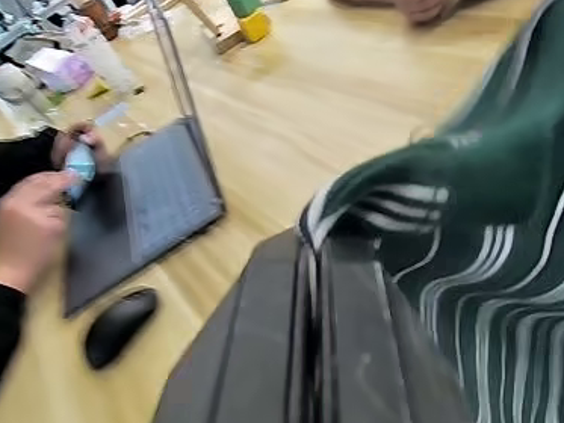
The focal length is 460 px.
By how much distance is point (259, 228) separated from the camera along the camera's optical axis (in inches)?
20.17

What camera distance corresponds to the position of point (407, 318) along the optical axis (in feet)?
0.23

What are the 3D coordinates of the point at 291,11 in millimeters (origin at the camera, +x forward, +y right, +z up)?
(928, 19, 414)

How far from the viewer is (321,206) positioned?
3.49 inches

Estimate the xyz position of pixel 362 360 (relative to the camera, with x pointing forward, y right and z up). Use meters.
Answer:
(0.062, 0.011, -0.020)

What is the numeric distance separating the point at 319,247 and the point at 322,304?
0.048 ft

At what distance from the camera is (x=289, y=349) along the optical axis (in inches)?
2.52

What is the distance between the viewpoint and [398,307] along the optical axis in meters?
0.07

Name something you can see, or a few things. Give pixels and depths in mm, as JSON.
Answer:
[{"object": "wooden table", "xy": [304, 100], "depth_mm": 658}]

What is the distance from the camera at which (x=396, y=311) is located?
0.07 metres

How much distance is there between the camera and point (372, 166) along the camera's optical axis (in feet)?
0.30

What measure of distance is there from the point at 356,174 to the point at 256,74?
0.75 meters

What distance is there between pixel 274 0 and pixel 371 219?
1050mm

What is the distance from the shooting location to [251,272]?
0.08m

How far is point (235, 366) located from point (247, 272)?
0.02 metres
